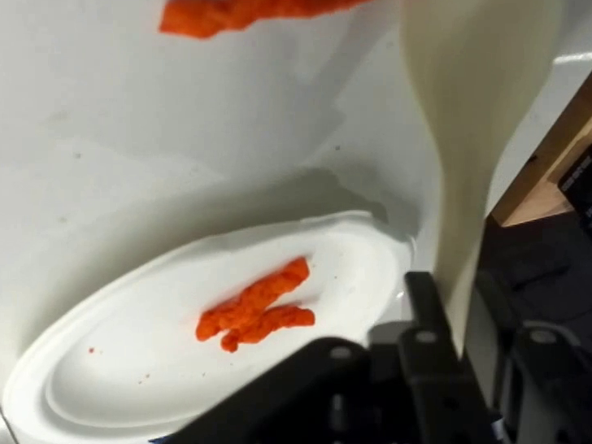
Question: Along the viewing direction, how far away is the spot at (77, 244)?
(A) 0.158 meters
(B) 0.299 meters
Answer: (A)

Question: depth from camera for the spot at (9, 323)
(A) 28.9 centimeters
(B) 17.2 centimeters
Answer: (B)

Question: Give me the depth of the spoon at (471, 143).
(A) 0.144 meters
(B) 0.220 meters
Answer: (A)

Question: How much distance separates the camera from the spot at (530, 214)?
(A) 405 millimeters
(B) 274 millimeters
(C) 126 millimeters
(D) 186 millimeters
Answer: (A)

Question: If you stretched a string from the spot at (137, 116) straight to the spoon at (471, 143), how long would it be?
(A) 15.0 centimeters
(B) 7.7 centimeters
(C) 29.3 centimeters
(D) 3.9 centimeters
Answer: (B)

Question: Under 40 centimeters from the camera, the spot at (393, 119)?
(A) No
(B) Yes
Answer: (B)

